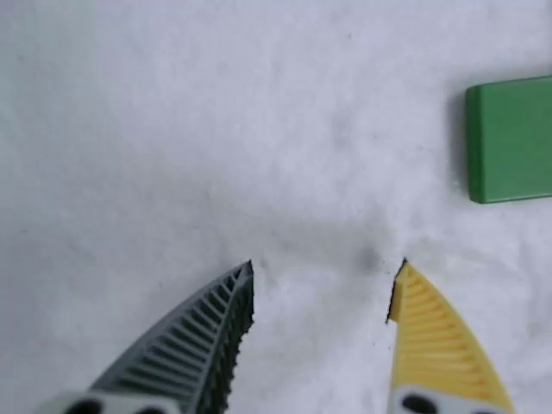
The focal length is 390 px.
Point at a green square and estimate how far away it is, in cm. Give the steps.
Position in the image: (509, 139)
Endpoints: (508, 80), (508, 200)
Span in pixels = 200 − 80 = 120 px
True span ≈ 3.5 cm
Depth = focal length × true span ÷ span in pixels = 390 × 3.5 ÷ 120 = 11.4 cm
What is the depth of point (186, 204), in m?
0.132
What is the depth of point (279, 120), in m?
0.126
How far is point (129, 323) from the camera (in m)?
0.140
